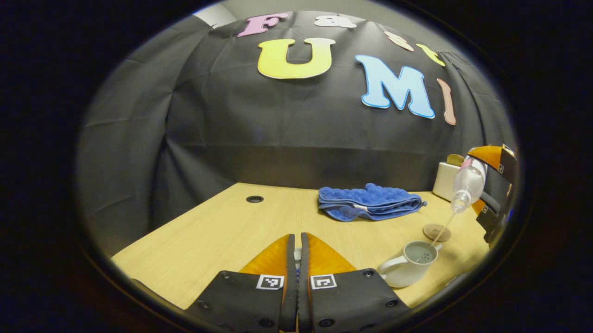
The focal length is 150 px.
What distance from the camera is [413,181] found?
51.3 cm

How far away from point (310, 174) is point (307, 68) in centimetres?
48.5

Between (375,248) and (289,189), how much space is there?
1.371 feet

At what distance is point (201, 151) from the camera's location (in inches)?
22.30

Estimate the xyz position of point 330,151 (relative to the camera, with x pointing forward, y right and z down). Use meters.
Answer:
(0.535, 0.125, -0.077)

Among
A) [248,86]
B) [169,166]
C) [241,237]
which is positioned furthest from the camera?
[169,166]

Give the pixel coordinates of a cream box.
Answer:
[445, 180]

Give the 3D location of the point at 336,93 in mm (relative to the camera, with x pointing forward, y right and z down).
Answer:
(480, 151, -328)

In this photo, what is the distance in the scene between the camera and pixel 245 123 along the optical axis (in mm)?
533

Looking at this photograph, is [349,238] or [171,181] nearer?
[349,238]

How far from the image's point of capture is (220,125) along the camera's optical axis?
0.53 metres

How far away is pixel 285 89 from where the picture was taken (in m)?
0.49

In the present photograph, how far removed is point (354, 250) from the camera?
0.23 metres

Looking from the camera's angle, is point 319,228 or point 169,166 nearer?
point 319,228

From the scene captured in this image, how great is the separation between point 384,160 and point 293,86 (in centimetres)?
48.7

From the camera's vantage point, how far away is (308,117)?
1.688 feet

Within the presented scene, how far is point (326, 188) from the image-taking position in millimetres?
465

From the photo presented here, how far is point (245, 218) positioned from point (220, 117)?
464 mm
